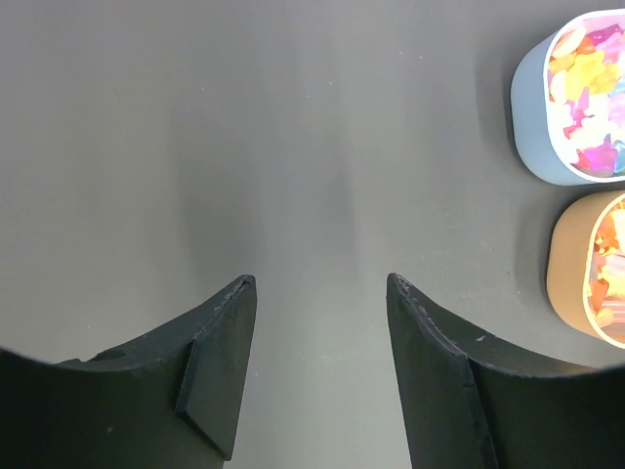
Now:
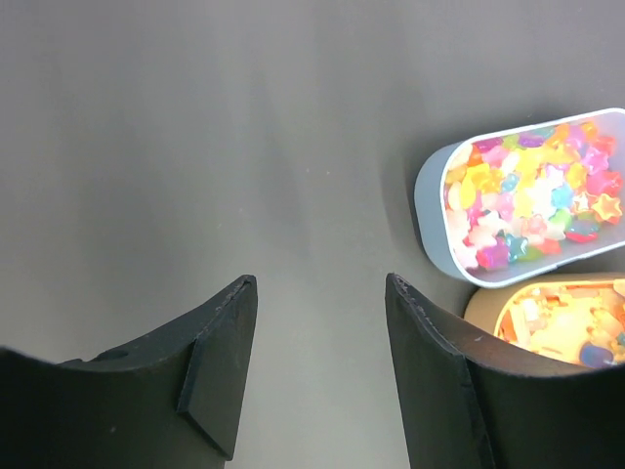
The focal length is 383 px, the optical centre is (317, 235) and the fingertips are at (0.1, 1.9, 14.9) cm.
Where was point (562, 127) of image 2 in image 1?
out of view
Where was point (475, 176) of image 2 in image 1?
[586, 65]
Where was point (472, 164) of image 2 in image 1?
[583, 52]
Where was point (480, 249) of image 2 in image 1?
[586, 148]
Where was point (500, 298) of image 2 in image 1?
[599, 204]
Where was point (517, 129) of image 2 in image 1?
out of view
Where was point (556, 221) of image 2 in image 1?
out of view
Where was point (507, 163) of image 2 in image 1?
[623, 59]
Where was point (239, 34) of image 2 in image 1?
out of view
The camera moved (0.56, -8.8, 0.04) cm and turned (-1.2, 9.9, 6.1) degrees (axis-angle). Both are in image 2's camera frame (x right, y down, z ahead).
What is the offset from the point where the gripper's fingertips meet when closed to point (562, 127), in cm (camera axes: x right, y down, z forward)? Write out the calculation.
In image 1: out of view, so can't triangulate
Estimated depth ~ 29.2 cm
Right of the camera ~ 19.0 cm
Down from the camera ~ -8.3 cm
From the fingertips = (right, down, depth) - fingertips = (19.0, -8.3, 29.2) - (0.1, 1.9, 14.9) = (18.9, -10.2, 14.3) cm
Is that point where the fingertips would close? no
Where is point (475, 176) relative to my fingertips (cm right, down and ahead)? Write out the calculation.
In image 1: (586, 65)
Lens distortion: small
Corrected for the turn = (586, 65) rotated by (1.2, -9.9, -6.1) degrees = (482, 50)
Shift in y = 50 - 176 = -126 px
Pixels from centre = 50 - 235 = -185 px
Depth = (focal length * move down - pixels from centre * move ahead) / shift = (383 * (-8.8) - (-185) * 0.04) / (-126) = (-3370.4 - (-7.4)) / (-126) = -3363 / (-126) = 26.7 cm
Right of the camera = (x - centre x) * depth / focal length = (475 - 317) * 26.7 / 383 = 11.0 cm
Down from the camera = (y - centre y) * depth / focal length = (176 - 235) * 26.7 / 383 = -4.1 cm
From the fingertips = (right, down, depth) - fingertips = (11.0, -4.1, 26.7) - (0.1, 1.9, 14.9) = (10.9, -6.0, 11.8) cm
Is that point where the fingertips would close? no
